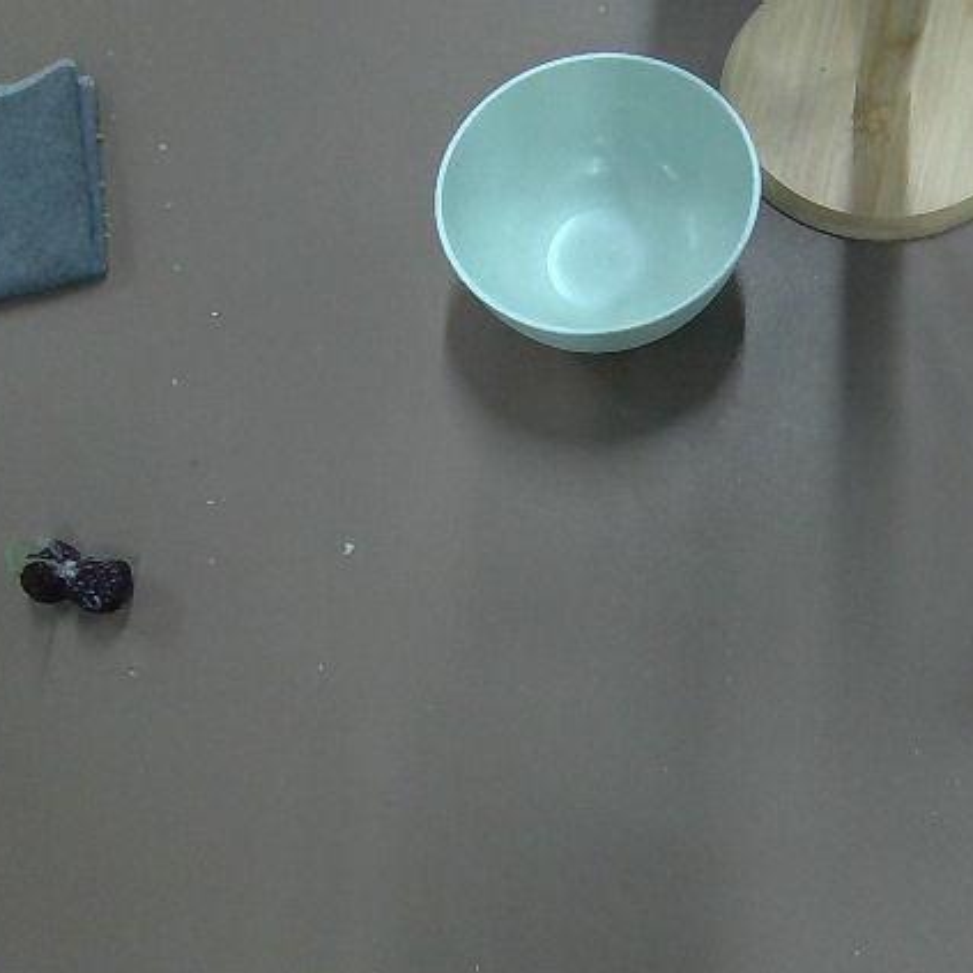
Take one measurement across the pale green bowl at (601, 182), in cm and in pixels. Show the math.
Actual size ~ 13.1 cm
Edge pixels: (489, 307), (710, 86)
Size in the image = sqrt((710 - 489)**2 + (307 - 86)**2) = 313 px
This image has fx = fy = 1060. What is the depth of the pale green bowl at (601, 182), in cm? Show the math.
Distance from the camera = focal length * actual size / size in the image = 1060 * 13.1 / 313 = 44.4 cm
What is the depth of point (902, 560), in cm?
44.0
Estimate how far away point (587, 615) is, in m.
0.45
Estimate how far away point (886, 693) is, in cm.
42.6
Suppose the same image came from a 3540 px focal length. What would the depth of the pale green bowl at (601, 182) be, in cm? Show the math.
Distance from the camera = focal length * actual size / size in the image = 3540 * 13.1 / 313 = 148.2 cm
